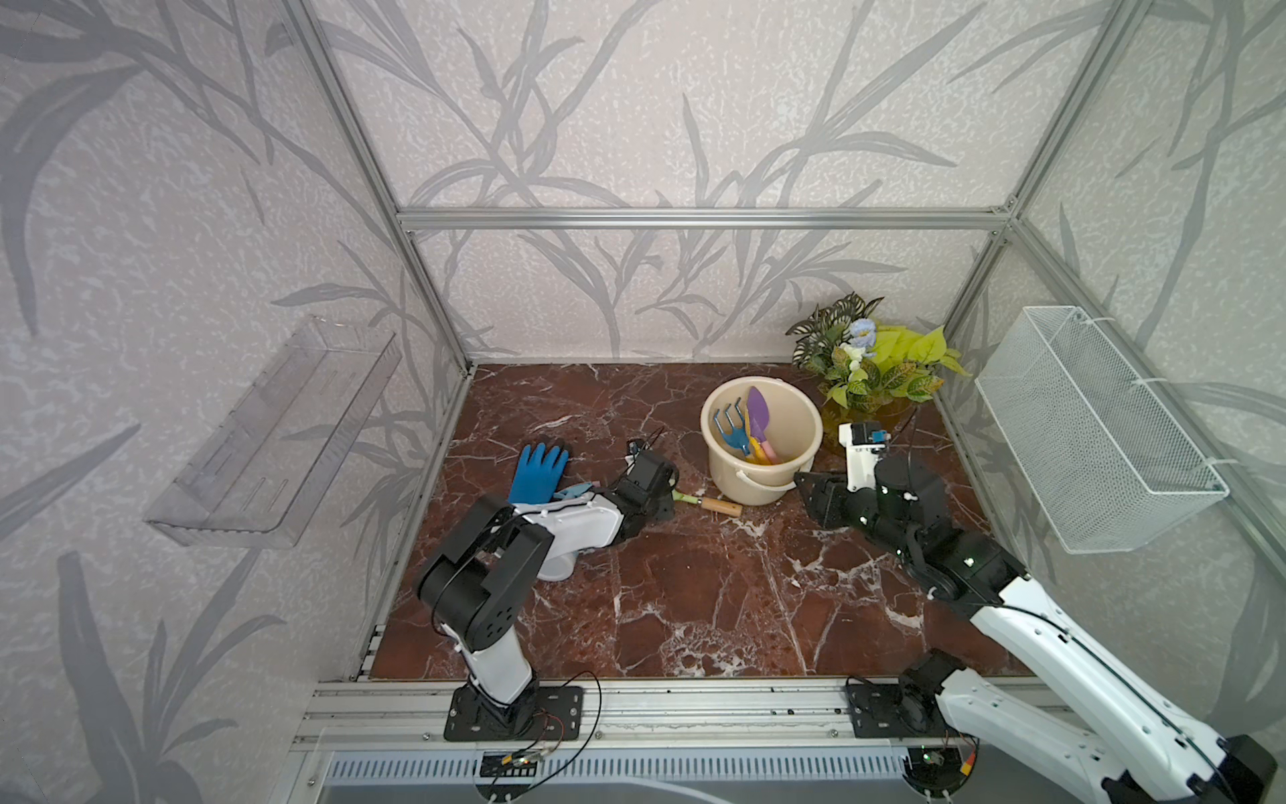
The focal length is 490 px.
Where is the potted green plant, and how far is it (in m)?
(869, 367), 0.922 m
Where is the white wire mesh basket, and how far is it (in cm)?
(1118, 476), 61.5 cm
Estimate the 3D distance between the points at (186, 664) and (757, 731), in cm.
73.9
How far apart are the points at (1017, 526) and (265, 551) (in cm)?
128.7
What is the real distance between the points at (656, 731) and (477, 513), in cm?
47.4
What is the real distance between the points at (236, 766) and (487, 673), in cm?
40.0
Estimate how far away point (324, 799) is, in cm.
69.6
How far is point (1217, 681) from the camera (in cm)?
62.1
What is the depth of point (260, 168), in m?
0.677
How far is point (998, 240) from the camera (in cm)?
98.6
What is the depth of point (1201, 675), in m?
0.641
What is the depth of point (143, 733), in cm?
52.8
